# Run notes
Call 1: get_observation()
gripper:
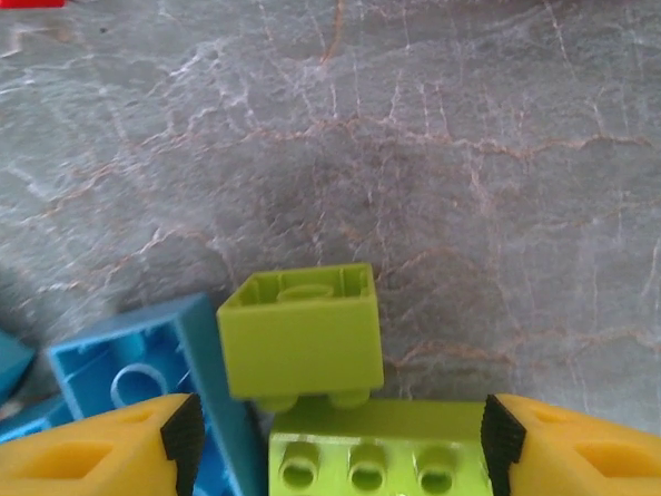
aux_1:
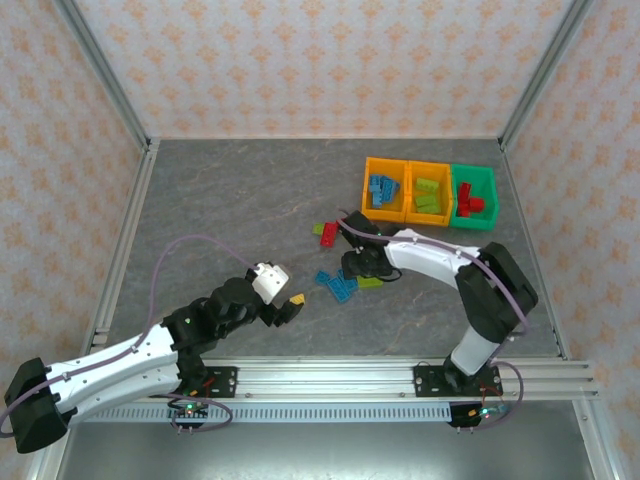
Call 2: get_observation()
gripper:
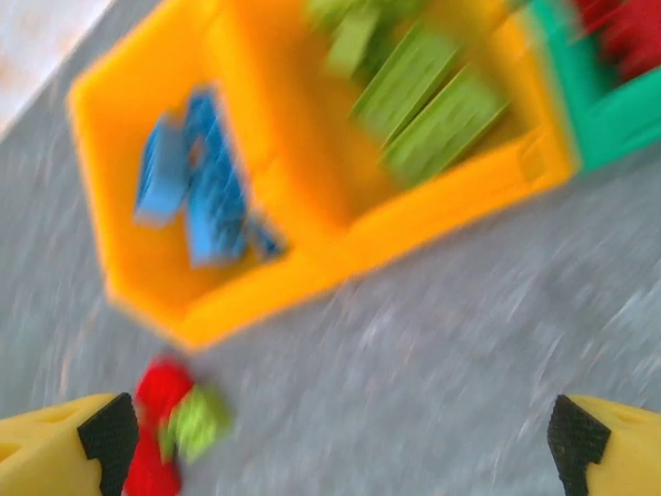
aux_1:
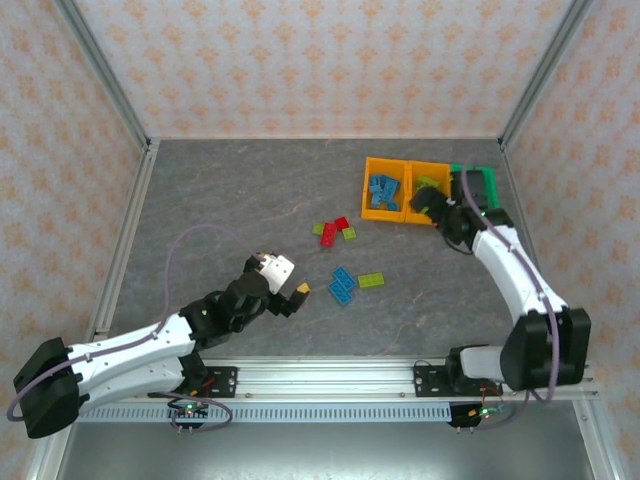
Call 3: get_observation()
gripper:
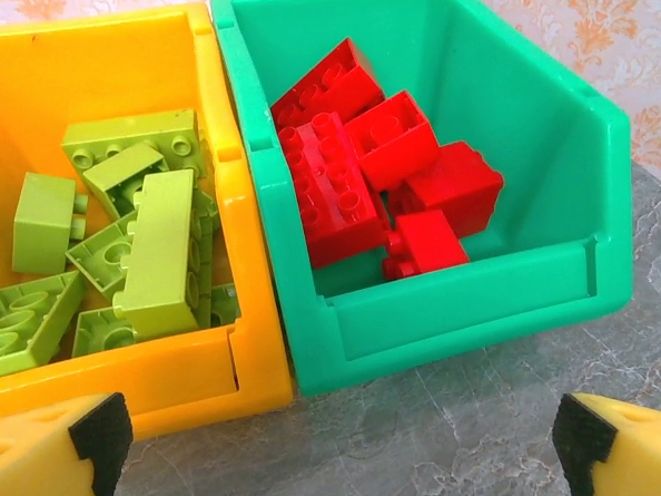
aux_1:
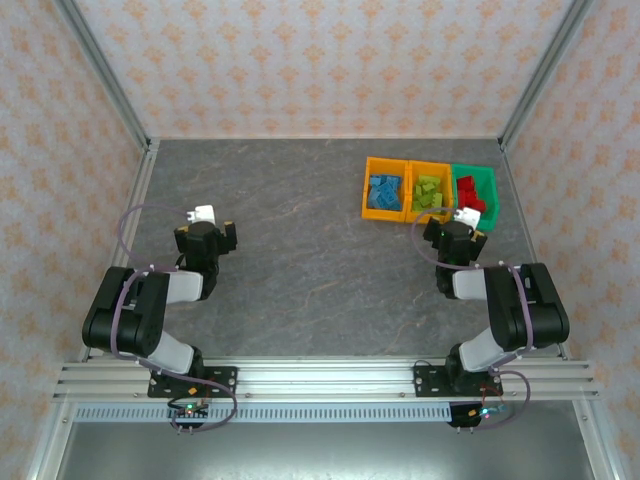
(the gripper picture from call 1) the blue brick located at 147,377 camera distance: 10 cm
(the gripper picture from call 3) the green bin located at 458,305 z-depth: 14 cm
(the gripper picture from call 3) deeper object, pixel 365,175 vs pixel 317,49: pixel 317,49
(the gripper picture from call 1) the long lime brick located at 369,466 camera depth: 10 cm
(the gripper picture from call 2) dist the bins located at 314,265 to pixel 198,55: 16 cm
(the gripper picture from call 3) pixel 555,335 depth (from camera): 17 cm
